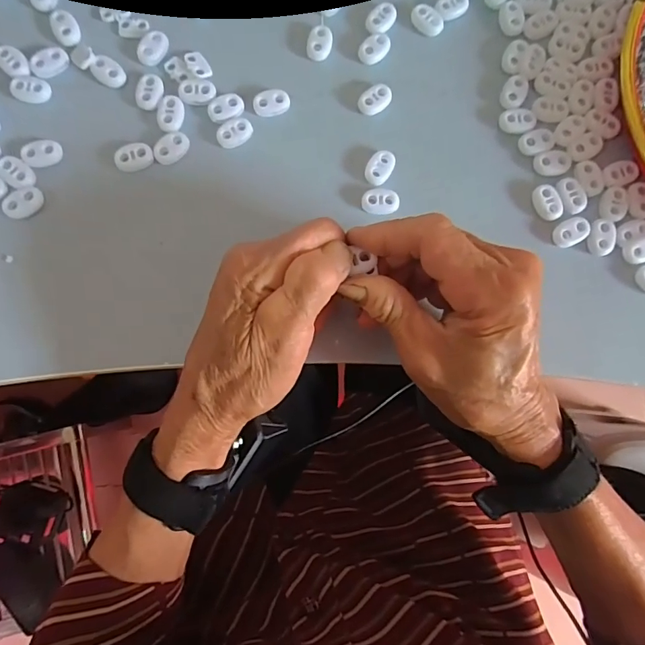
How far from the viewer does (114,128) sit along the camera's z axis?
267 mm

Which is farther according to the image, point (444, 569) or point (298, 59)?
point (444, 569)

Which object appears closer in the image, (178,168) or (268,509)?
(178,168)

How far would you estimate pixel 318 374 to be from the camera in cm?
46.5

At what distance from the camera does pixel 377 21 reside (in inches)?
11.09

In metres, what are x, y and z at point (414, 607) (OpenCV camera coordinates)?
(0.059, 0.183, 0.289)

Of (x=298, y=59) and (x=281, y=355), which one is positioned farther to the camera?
(x=298, y=59)

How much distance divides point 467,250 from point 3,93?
0.912 ft

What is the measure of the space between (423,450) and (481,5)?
1.112 ft

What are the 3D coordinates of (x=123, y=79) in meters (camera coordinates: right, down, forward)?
(-0.119, -0.145, 0.268)

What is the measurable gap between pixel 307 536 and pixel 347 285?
0.244m

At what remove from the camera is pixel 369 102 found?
0.901 feet

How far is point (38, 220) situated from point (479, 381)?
0.824 ft

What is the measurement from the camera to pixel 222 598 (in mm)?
329

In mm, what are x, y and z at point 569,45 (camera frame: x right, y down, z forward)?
(155, -173, 281)

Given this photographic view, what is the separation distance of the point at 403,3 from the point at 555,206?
159mm

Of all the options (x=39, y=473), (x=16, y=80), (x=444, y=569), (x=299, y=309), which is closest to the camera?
(x=299, y=309)

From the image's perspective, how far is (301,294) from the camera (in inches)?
7.56

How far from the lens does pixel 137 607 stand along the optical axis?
0.229 metres

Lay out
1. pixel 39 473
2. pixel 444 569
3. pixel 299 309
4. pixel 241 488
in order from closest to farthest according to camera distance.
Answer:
pixel 299 309 < pixel 444 569 < pixel 241 488 < pixel 39 473

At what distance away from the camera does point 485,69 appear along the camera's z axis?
0.282m

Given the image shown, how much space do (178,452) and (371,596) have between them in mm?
173

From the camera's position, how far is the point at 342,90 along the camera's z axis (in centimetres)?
27.8
